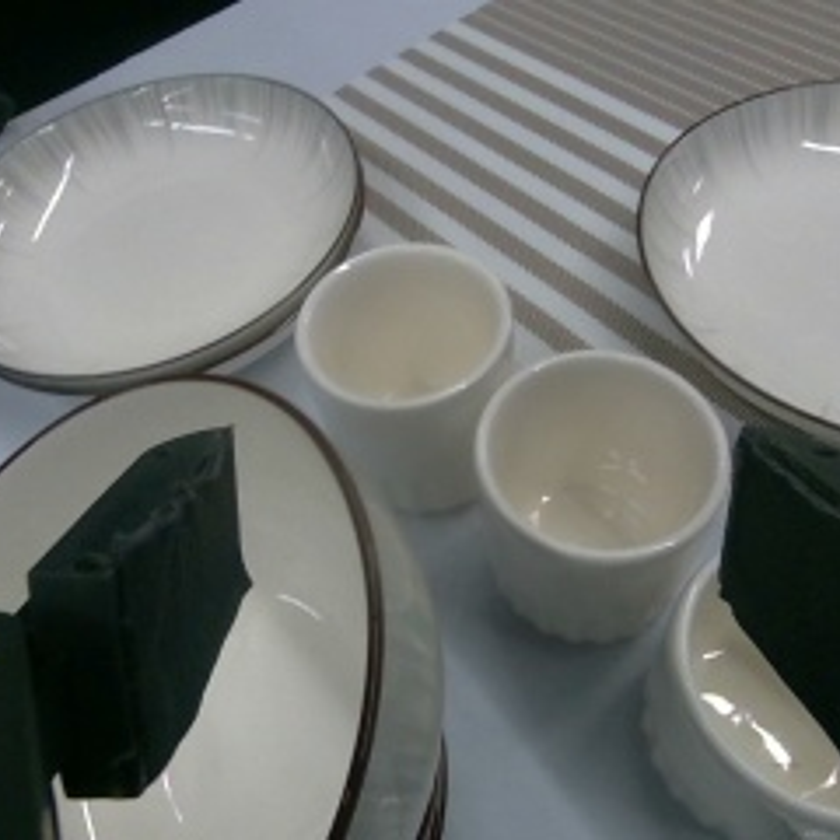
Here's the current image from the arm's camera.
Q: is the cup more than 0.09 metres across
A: no
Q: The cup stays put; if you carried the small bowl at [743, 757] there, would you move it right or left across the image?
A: left
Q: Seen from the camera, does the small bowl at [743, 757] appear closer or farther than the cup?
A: closer
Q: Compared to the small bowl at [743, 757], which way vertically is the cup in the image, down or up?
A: up
